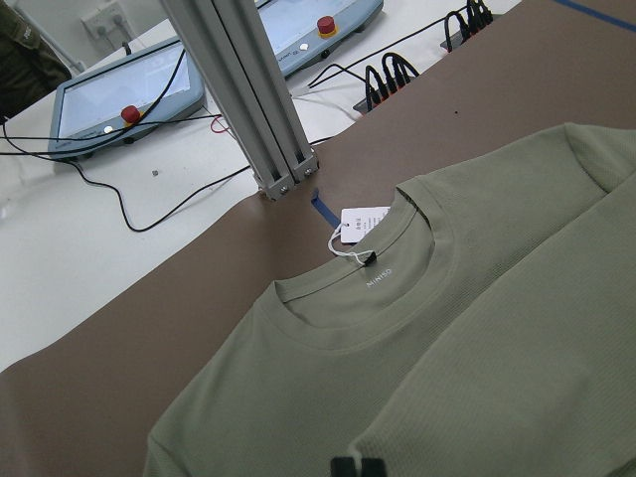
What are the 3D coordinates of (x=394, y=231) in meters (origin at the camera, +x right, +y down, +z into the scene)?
(0.072, -0.006, 0.443)

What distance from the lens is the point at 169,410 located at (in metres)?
0.402

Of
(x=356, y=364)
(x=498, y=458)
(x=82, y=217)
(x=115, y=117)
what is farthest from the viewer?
(x=115, y=117)

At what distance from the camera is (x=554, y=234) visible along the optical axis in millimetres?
397

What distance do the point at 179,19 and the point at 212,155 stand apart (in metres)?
0.411

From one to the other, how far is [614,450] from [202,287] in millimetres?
366

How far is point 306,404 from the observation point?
1.231ft

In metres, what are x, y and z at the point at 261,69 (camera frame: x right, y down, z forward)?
(-0.049, -0.143, 0.392)

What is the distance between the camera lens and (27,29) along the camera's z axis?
1175 millimetres

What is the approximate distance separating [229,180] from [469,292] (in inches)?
16.77

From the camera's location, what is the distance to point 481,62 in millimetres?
540

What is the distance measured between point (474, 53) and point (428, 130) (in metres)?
0.132

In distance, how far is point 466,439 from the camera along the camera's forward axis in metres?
0.255

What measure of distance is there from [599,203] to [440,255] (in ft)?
0.454

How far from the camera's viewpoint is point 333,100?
0.728 metres

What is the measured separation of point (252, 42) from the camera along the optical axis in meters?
0.375

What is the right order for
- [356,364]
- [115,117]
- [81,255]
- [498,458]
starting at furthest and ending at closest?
[115,117]
[81,255]
[356,364]
[498,458]

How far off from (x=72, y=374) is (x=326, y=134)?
0.453 meters

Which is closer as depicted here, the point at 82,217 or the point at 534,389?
the point at 534,389

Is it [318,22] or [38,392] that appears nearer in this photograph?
[38,392]

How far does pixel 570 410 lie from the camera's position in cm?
30.9

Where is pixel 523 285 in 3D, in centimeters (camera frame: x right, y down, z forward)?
(16.0, 3.8, 36.1)

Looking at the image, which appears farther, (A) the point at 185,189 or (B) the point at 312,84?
(B) the point at 312,84
